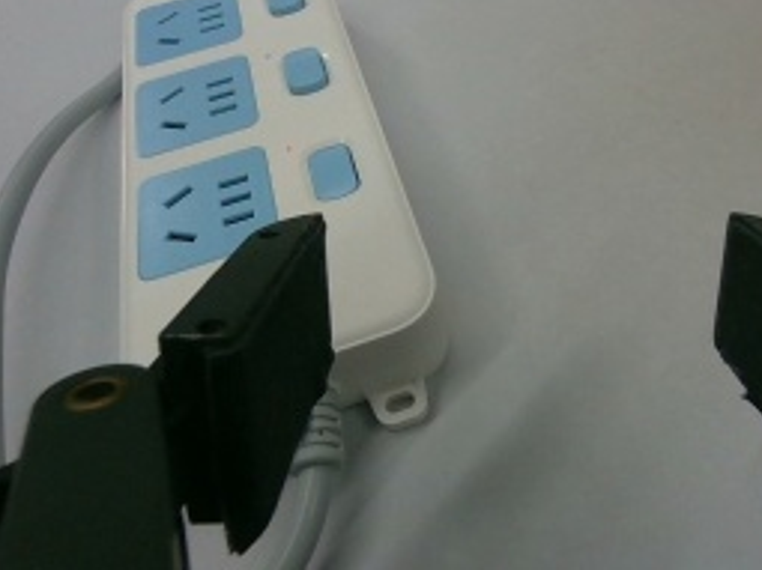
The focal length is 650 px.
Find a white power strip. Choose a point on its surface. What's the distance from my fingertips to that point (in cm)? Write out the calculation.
Where the fingertips would meet: pixel (527, 255), depth ≈ 11.4 cm
White power strip: pixel (255, 135), depth ≈ 17.8 cm
Ahead = object depth - fingertip depth = 17.8 - 11.4 = 6.4 cm
Right of the fingertips ≈ -6.9 cm
Down from the fingertips ≈ -2.8 cm
Straight-line distance = √(ahead² + right² + down²) = √(6.4² + (-6.9)² + (-2.8)²) = 9.8 cm
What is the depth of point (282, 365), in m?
0.078
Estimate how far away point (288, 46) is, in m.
0.202
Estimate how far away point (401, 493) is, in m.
0.144
